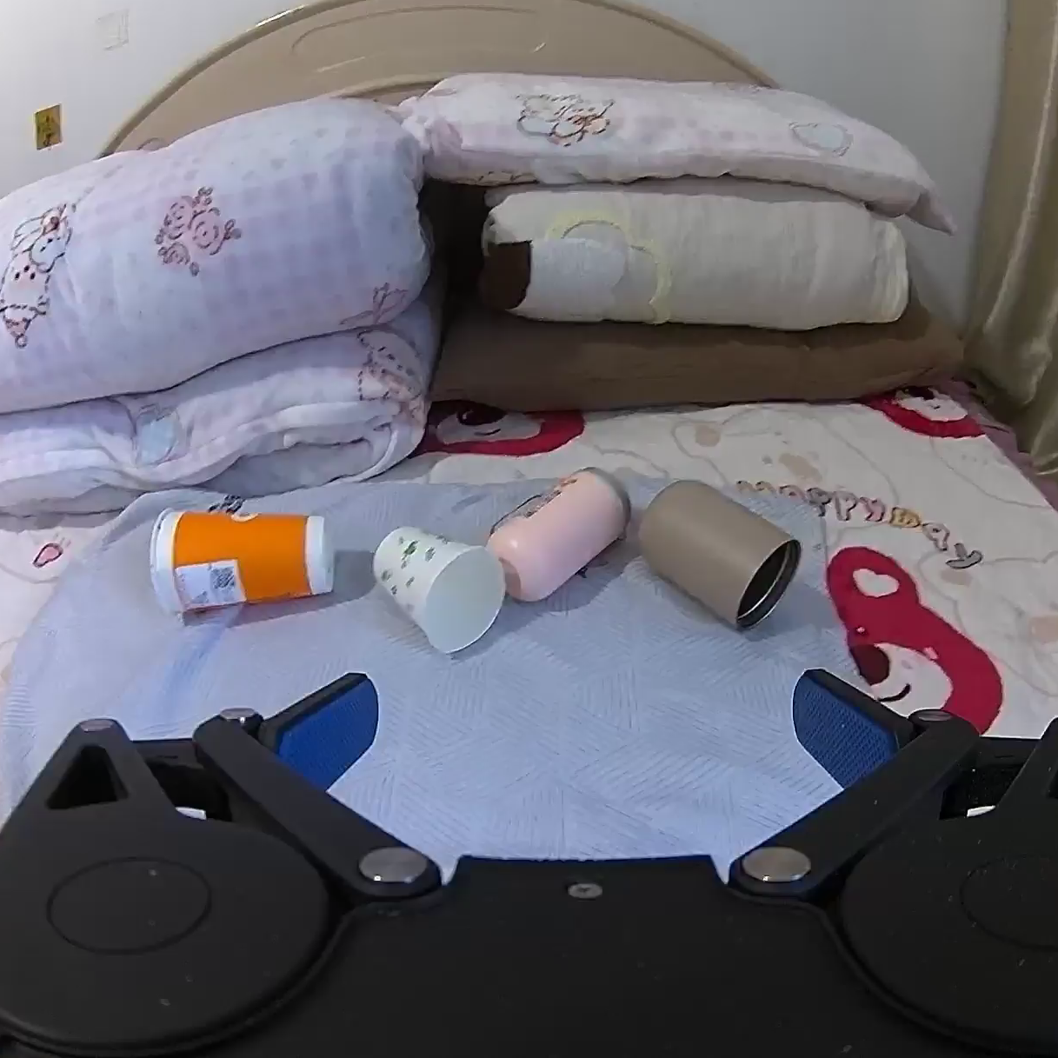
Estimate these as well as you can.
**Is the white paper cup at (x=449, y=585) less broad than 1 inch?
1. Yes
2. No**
2

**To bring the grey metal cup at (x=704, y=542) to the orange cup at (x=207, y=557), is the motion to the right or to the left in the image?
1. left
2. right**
1

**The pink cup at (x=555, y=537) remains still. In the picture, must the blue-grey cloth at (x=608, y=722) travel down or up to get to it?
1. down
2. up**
2

